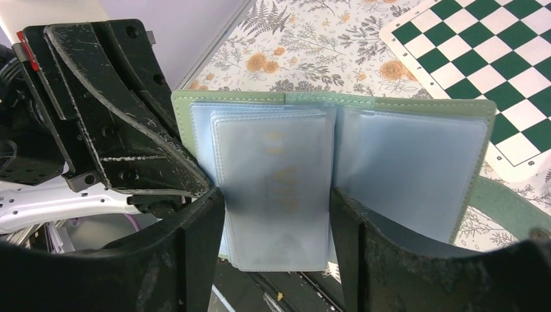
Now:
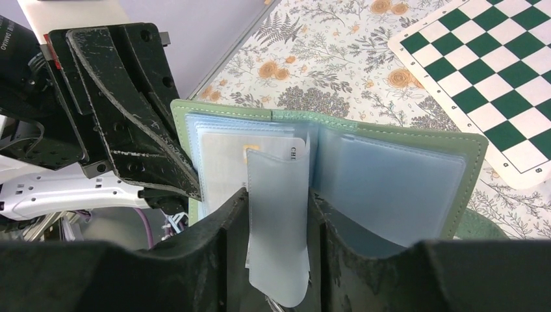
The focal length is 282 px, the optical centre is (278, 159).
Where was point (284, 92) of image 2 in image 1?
[274, 86]
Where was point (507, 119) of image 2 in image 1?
[500, 112]
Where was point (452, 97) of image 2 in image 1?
[445, 90]
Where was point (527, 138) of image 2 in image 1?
[519, 131]
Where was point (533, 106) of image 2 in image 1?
[525, 98]
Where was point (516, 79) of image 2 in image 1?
[508, 70]
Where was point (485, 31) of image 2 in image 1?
[478, 20]
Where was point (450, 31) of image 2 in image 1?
[442, 20]
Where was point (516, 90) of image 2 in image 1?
[509, 81]
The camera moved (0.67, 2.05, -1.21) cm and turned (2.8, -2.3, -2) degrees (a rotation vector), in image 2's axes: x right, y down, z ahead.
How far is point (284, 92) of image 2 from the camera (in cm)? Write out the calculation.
Same point in image 1: (274, 86)
Lens distortion: small
Corrected for the turn = (274, 86) rotated by (-2.8, 2.3, 2) degrees = (288, 101)
Disparity in y = 101 - 92 = 9 px, too small to triangulate
Estimated depth ≈ 58.7 cm
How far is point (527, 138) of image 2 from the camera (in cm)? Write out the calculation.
Same point in image 1: (519, 131)
Lens distortion: small
Corrected for the turn = (519, 131) rotated by (-2.8, 2.3, 2) degrees = (539, 153)
Disparity in y = 153 - 138 = 15 px
Pixels from centre = 153 - 159 = -6 px
Depth = (focal length × move down - pixels from centre × move ahead) / disparity = (282 × 2.05 - (-6) × (-1.21)) / 15 = (578.1 - 7.26) / 15 = 570.84 / 15 = 38.1 cm
